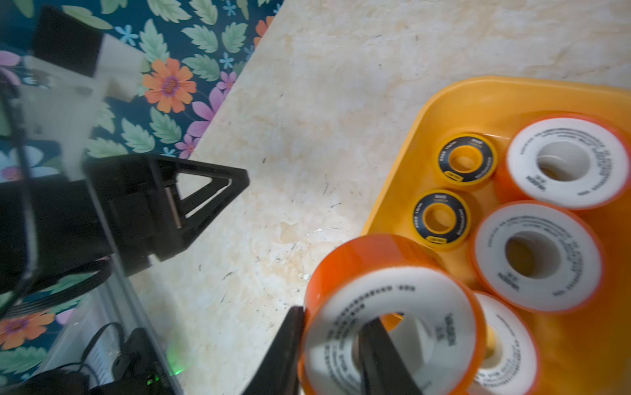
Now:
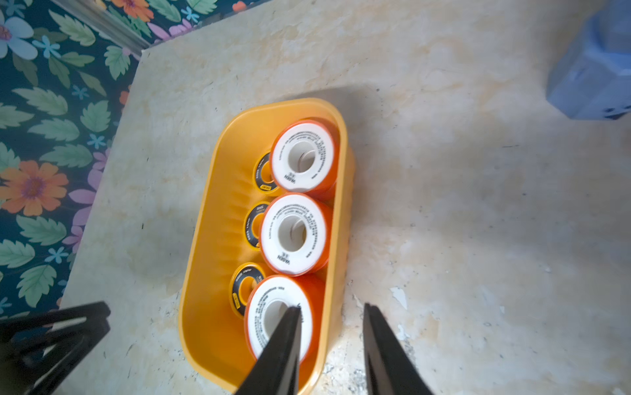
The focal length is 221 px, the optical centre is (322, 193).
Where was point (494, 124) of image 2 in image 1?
out of view
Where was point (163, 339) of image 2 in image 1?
[268, 282]
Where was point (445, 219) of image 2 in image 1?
out of view
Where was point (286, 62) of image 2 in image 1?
[500, 36]
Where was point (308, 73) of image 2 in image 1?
[535, 58]
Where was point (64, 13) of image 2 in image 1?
out of view
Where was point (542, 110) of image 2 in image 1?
out of view
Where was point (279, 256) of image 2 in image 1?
[501, 274]
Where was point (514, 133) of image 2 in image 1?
out of view
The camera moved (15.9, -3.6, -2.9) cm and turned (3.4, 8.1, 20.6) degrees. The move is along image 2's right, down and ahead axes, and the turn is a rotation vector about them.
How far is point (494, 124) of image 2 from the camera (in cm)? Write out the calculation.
Same point in image 1: out of view, so can't triangulate
Depth by eye ≈ 20.5 cm
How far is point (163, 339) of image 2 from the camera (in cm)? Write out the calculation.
Same point in image 1: (268, 282)
Lens distortion: small, but non-square pixels can throw off triangulation
Depth by eye ≈ 31.2 cm
